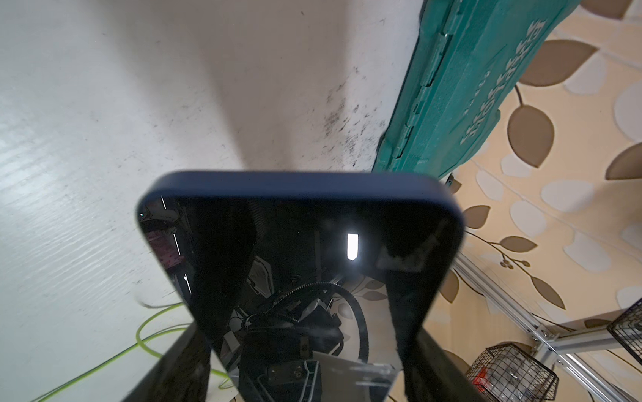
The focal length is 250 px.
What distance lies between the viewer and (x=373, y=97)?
0.752 ft

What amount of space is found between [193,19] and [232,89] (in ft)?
0.116

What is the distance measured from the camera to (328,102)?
7.58 inches

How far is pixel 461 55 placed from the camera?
0.189 meters

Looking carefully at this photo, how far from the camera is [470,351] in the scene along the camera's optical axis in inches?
28.10

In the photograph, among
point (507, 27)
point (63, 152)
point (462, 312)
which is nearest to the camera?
point (63, 152)

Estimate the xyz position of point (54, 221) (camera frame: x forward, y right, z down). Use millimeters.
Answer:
(118, -132, 9)

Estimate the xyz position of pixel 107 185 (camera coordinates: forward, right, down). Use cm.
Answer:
(12.4, -11.0, -0.7)

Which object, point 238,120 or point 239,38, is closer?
point 239,38

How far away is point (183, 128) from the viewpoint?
131 mm

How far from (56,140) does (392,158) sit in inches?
9.96

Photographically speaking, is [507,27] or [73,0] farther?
[507,27]

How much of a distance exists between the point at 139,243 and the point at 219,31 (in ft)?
0.431

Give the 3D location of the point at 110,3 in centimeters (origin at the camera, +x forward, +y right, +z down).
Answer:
(8.5, -7.6, -6.7)

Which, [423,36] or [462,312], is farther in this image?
[462,312]

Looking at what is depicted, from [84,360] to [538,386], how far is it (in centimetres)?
74.2

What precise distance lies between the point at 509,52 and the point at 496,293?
0.735m

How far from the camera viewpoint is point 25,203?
0.105 meters

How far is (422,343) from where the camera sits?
8.4 centimetres

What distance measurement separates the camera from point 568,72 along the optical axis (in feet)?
1.283

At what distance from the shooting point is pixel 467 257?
799 millimetres

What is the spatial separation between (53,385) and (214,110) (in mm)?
238

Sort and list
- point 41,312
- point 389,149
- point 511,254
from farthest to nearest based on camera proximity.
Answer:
point 511,254, point 389,149, point 41,312
